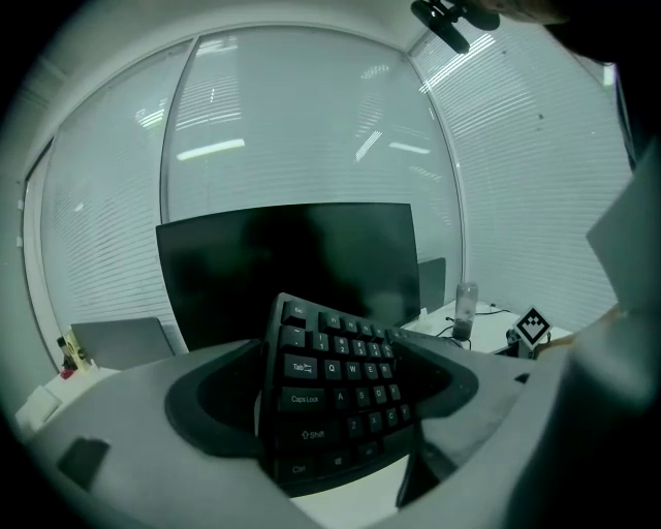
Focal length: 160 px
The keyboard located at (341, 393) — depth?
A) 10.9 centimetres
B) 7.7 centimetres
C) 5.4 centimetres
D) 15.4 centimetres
B

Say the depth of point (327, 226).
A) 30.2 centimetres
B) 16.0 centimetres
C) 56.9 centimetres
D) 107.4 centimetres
A

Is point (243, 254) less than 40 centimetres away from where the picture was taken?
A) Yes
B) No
A

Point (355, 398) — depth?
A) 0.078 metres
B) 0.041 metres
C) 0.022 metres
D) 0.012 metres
A

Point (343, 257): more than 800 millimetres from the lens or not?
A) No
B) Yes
A

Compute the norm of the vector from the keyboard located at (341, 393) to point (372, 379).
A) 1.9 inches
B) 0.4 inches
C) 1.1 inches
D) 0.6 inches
C

